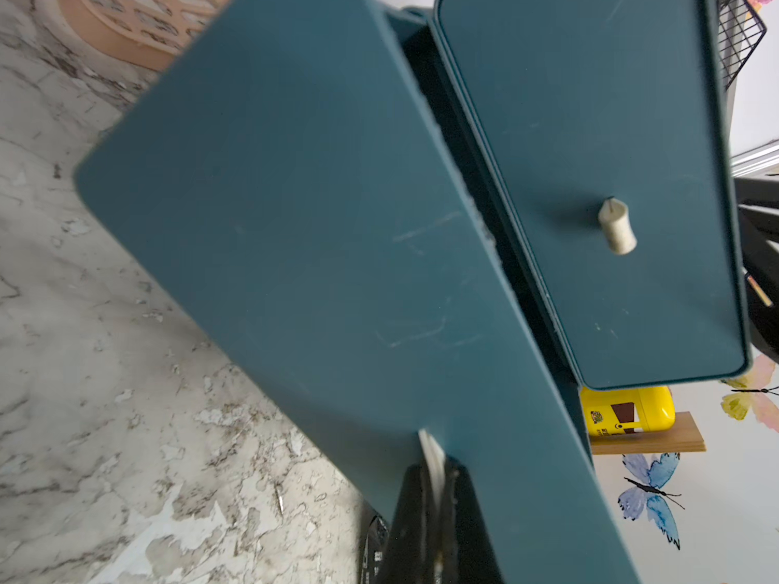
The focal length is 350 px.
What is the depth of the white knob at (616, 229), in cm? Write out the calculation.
Actual size ≈ 2.0 cm
Opposite edges: (609, 198), (623, 254)
Apparent size = √((623 − 609)² + (254 − 198)²) = 58 px
Depth = focal length × actual size ÷ apparent size = 350 × 2.0 ÷ 58 = 12.1 cm
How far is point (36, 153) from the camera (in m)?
0.14
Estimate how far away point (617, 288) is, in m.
0.15
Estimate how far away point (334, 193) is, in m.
0.06
